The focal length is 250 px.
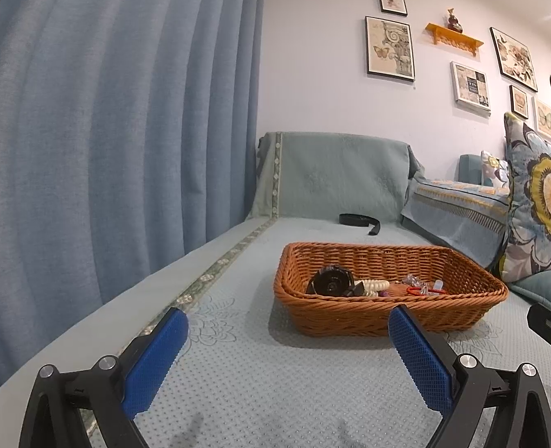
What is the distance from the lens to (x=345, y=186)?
47.27 inches

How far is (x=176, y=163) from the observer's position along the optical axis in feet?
2.127

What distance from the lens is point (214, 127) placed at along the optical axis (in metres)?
0.858

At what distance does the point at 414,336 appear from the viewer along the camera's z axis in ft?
0.254

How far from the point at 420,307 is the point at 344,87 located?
143.0cm

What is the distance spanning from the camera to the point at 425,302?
206 millimetres

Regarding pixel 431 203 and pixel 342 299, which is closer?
pixel 342 299

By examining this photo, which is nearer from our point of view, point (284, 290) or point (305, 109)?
point (284, 290)

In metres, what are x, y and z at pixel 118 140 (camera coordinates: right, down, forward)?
(-0.327, -0.178, 0.430)

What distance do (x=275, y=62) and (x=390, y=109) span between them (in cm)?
74.7

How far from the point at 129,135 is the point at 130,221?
0.608 ft

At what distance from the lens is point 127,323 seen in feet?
0.895

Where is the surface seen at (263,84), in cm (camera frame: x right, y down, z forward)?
(-7.9, -84.8, 136.4)

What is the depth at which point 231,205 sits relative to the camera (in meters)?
1.124

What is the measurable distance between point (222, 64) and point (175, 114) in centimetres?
38.2

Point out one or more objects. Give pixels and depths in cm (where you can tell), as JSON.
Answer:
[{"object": "black band", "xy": [357, 218]}, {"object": "brown wicker basket", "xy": [371, 320], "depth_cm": 23.4}, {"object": "cream spiral hair tie", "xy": [373, 286]}, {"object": "blue curtain", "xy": [105, 132], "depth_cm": 40.2}, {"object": "pale green patterned cover", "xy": [248, 398], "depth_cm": 16.8}]

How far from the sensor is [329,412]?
0.499ft

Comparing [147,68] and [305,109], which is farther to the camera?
[305,109]
